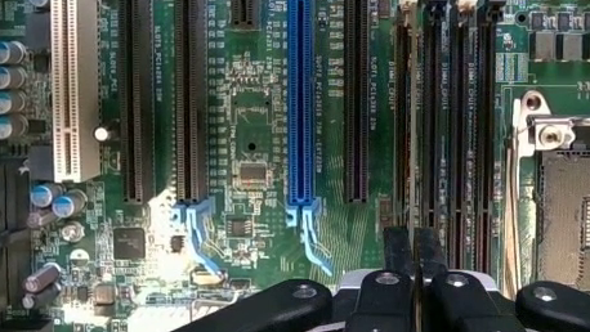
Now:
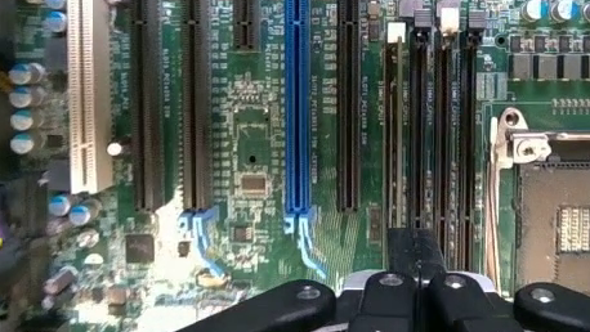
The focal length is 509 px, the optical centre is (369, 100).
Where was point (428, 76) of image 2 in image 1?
[443, 56]
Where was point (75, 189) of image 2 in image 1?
[58, 178]
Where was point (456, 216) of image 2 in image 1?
[473, 209]
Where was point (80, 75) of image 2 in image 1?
[64, 53]
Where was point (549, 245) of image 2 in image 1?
[573, 240]
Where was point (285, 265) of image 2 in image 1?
[287, 261]
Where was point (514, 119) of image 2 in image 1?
[536, 103]
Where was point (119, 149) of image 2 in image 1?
[106, 135]
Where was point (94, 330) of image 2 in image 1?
[80, 331]
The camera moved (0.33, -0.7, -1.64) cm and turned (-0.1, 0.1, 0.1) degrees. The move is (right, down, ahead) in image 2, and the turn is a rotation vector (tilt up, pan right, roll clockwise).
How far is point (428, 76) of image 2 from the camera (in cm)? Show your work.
In image 1: (443, 56)
Lens distortion: small
Corrected for the turn = (443, 56) rotated by (0.1, -0.1, -0.1) degrees = (442, 55)
Disparity in y = 55 − 76 = -21 px
Pixels from centre = 55 − 100 = -45 px
Depth = (focal length × move down − pixels from centre × move ahead) / disparity = (509 × (-0.7) − (-45) × (-1.64)) / (-21) = (-356.3 − 73.8) / (-21) = -430.1 / (-21) = 20.5 cm
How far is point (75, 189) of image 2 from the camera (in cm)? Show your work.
In image 1: (58, 178)
Lens distortion: small
Corrected for the turn = (58, 178) rotated by (0.1, -0.1, -0.1) degrees = (57, 178)
Disparity in x = 57 − 75 = -18 px
Pixels from centre = 57 − 369 = -312 px
Depth = (focal length × move right − pixels from centre × move ahead) / disparity = (509 × 0.33 − (-312) × (-1.64)) / (-18) = (167.97 − 511.68) / (-18) = -343.71 / (-18) = 19.1 cm
